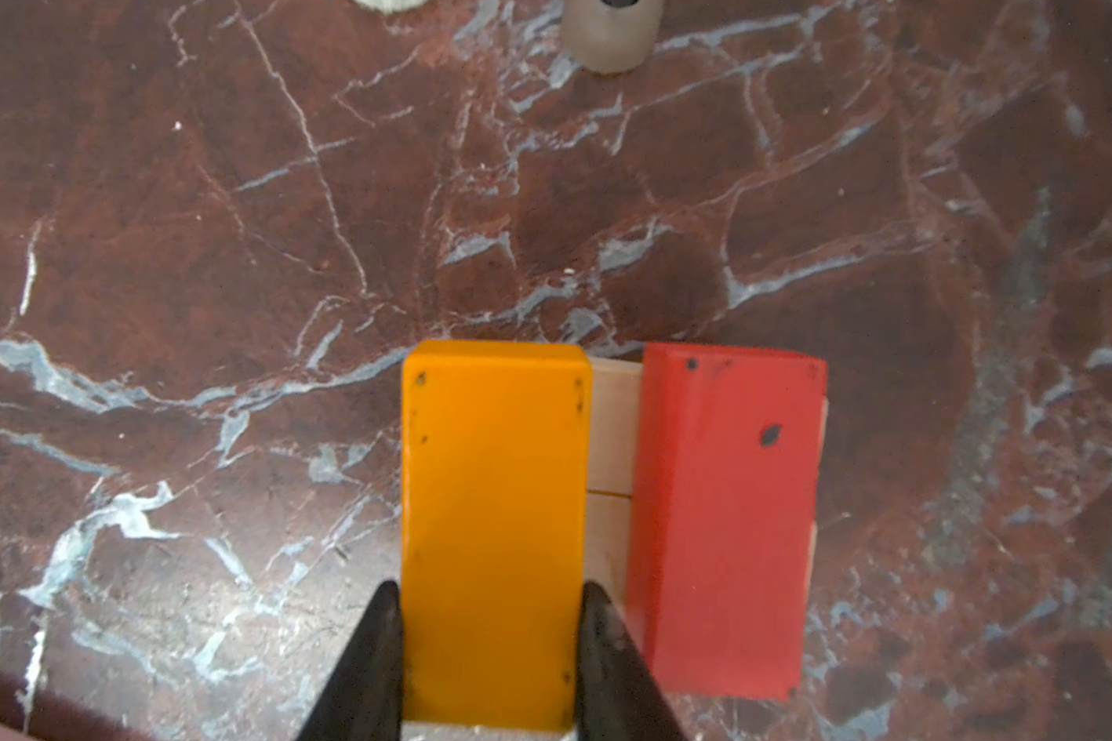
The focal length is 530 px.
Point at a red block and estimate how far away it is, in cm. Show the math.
Position in the image: (726, 513)
Edge pixels: (710, 695), (737, 348)
Size in the image = √((737 − 710)² + (695 − 348)²) = 348 px
Real size ≈ 6.2 cm
Depth = focal length × real size / size in the image = 530 × 6.2 / 348 = 9.4 cm
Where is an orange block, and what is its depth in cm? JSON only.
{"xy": [495, 505], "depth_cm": 8.2}
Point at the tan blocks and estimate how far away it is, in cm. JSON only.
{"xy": [608, 464], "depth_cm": 11.2}
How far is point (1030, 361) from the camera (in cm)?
12.6
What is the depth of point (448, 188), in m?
0.123
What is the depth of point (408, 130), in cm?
12.2
